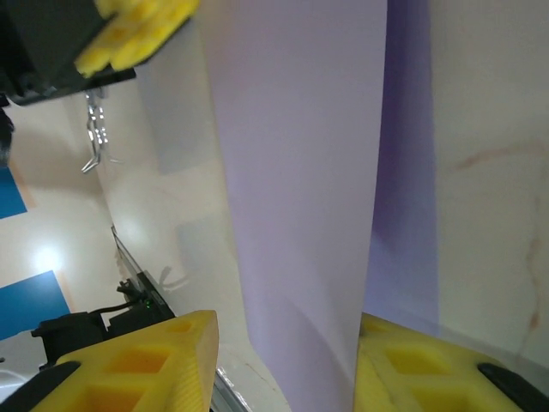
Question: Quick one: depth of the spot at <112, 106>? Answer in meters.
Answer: 0.329 m

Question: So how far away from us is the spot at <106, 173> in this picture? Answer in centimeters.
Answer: 51.4 cm

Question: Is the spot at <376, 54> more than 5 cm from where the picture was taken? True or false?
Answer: True

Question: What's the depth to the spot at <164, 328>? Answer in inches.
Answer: 3.1 in

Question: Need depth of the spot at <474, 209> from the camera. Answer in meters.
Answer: 0.069 m

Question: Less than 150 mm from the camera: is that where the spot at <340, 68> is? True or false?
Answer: True

